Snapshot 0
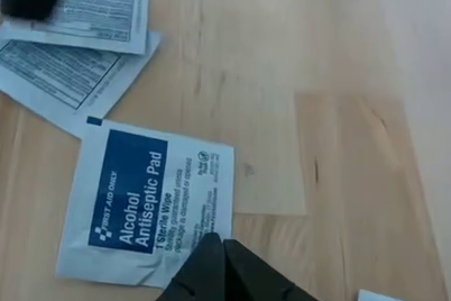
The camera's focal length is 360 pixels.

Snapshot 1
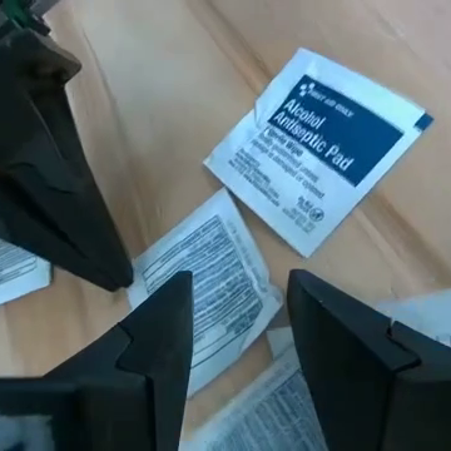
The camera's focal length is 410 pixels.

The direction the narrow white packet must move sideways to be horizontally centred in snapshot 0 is right.
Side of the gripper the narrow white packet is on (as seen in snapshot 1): right
